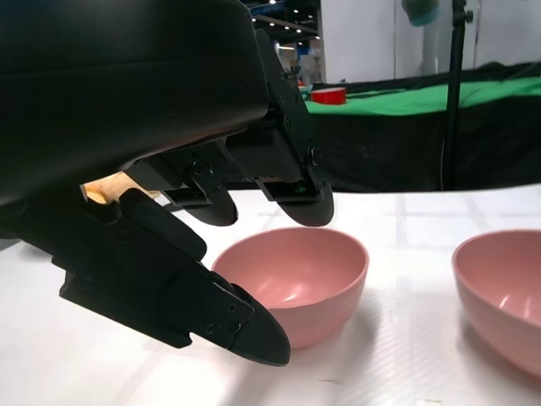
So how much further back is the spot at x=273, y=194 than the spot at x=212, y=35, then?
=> ~6.9 cm
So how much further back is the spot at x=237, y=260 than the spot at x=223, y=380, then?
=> ~4.7 cm
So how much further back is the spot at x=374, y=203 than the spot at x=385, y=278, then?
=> ~17.4 cm
